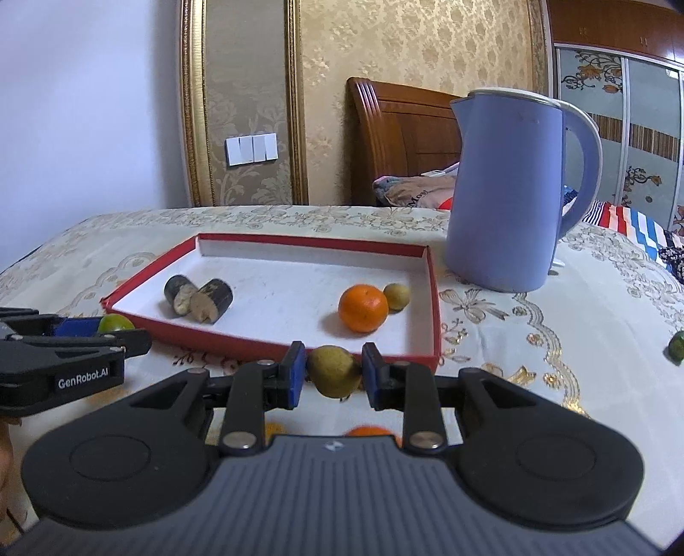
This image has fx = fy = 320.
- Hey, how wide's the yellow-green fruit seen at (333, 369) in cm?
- roughly 2.1 cm
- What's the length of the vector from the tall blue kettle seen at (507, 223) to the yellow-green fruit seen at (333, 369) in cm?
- Looks like 29.0 cm.
